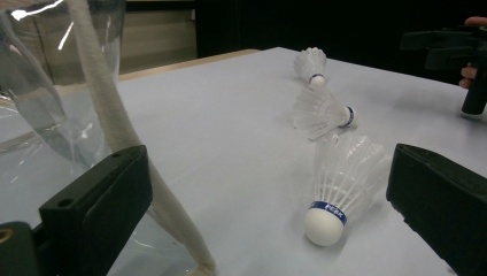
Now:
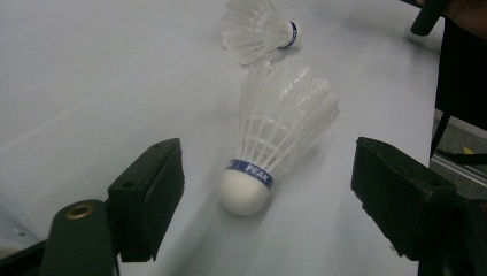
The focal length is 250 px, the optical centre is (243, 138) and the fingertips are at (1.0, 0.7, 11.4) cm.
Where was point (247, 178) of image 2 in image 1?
[326, 214]
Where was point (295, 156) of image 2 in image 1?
[363, 204]
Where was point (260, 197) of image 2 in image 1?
[337, 229]
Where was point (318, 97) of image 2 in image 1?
[376, 157]
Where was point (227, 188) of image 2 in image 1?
[311, 221]
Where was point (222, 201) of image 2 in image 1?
[306, 233]
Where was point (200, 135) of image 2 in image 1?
[283, 189]
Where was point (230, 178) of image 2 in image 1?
[312, 214]
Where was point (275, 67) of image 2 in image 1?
[341, 136]
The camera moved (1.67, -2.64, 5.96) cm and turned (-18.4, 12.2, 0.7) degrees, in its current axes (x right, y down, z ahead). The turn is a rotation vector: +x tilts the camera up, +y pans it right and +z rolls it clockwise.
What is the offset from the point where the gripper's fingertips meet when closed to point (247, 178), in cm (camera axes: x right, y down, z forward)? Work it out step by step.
In image 1: (326, 214)
Lens distortion: small
Corrected for the turn = (326, 214) rotated by (18.4, -12.2, -0.7) degrees = (268, 129)
Shift in y = 129 − 178 = -49 px
Pixels from centre = 129 − 138 = -9 px
Depth = (focal length × move down − pixels from centre × move ahead) / shift = (250 × (-2.64) − (-9) × 5.96) / (-49) = (-660 − (-53.64)) / (-49) = -606.36 / (-49) = 12.4 cm
Right of the camera = (x − centre x) × depth / focal length = (247 − 243) × 12.4 / 250 = 0.2 cm
Down from the camera = (y − centre y) × depth / focal length = (178 − 138) × 12.4 / 250 = 2.0 cm
Offset = (right, down, depth) − fingertips = (0.2, 2.0, 12.4) − (1.0, 0.7, 11.4) = (-0.8, 1.3, 1.0) cm
If I closed now, would that point be between the fingertips? maybe
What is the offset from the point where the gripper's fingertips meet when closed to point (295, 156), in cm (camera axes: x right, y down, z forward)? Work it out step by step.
In image 1: (363, 204)
Lens distortion: small
Corrected for the turn = (363, 204) rotated by (18.4, -12.2, -0.7) degrees = (300, 119)
Shift in y = 119 − 156 = -37 px
Pixels from centre = 119 − 138 = -19 px
Depth = (focal length × move down − pixels from centre × move ahead) / shift = (250 × (-2.64) − (-19) × 5.96) / (-37) = (-660 − (-113.24)) / (-37) = -546.76 / (-37) = 14.8 cm
Right of the camera = (x − centre x) × depth / focal length = (295 − 243) × 14.8 / 250 = 3.1 cm
Down from the camera = (y − centre y) × depth / focal length = (156 − 138) × 14.8 / 250 = 1.1 cm
Offset = (right, down, depth) − fingertips = (3.1, 1.1, 14.8) − (1.0, 0.7, 11.4) = (2.1, 0.4, 3.4) cm
If I closed now, would that point be between the fingertips? no
